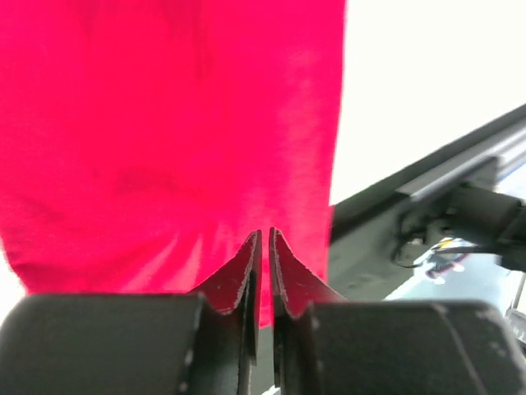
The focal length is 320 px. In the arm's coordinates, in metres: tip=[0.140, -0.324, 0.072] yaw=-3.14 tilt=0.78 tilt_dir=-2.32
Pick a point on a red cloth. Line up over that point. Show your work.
Red cloth: at (168, 127)
Where the gripper would land: (207, 201)
Offset right in the picture ≈ -0.020 m
Offset up in the picture ≈ 0.046 m
Picture right, in the arm's axes = (cos(yaw), sin(yaw)) = (cos(-3.14), sin(-3.14)) = (-1.000, -0.002)
Picture up, in the arm's axes = (-sin(yaw), cos(yaw)) = (0.002, -1.000)
Move = offset right × picture right + offset up × picture up = -0.020 × (-1.000, -0.002) + 0.046 × (0.002, -1.000) = (0.020, -0.046) m
Target = tip + move = (0.140, -0.324) + (0.020, -0.046) = (0.160, -0.370) m
Distance to move = √(0.020² + (-0.046)²) = 0.050 m
Lined up before moving (within 0.02 m)? 0.050 ≥ 0.02, so no
